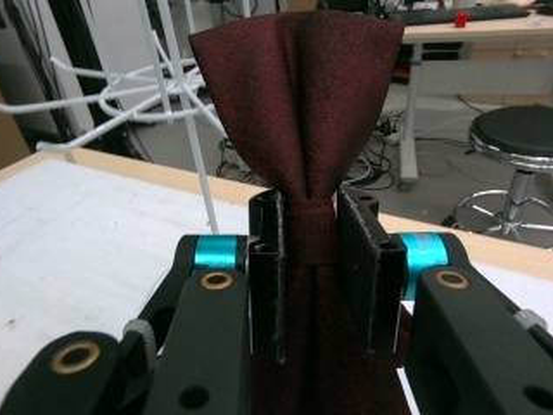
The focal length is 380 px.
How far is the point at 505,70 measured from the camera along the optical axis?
1.559 m

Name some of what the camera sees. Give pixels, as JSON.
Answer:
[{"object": "stand", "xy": [121, 95]}]

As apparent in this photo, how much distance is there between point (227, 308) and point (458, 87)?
1865 mm

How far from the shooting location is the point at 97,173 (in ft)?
1.921

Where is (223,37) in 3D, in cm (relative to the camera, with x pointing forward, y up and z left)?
(9.1, 4.1, 1.3)

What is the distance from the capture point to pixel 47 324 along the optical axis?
1.130 feet

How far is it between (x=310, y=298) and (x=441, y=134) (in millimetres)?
2129

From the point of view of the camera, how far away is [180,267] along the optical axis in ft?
0.267

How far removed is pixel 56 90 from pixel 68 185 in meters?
0.897

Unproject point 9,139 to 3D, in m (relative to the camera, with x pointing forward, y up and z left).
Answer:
(1.754, 0.325, 1.270)

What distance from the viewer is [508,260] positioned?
36.3cm

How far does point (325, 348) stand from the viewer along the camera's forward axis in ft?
0.315

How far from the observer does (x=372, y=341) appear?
0.082m

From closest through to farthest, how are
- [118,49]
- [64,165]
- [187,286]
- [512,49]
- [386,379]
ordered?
1. [187,286]
2. [386,379]
3. [64,165]
4. [512,49]
5. [118,49]

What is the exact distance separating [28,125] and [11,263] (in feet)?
7.079

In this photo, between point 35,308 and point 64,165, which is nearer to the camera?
point 35,308

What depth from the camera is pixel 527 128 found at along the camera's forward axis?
95.8cm

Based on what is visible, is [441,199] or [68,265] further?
[441,199]
